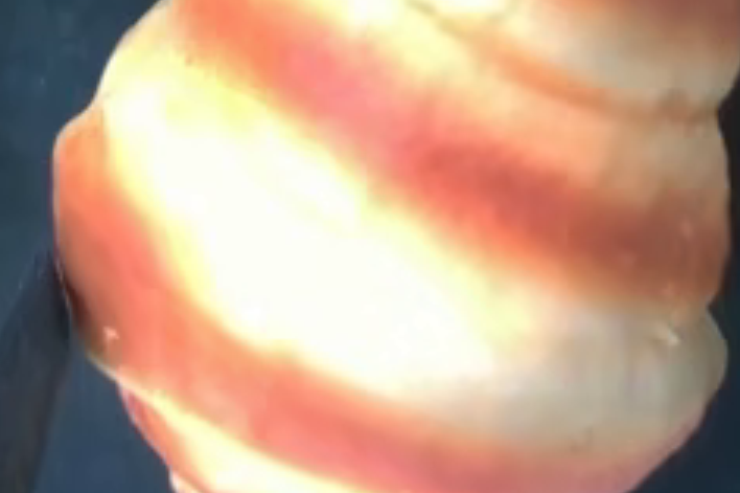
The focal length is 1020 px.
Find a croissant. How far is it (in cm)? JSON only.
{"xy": [415, 196], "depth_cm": 8.7}
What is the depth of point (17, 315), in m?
0.11
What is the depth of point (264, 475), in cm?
10.5
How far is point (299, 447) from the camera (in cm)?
10.0
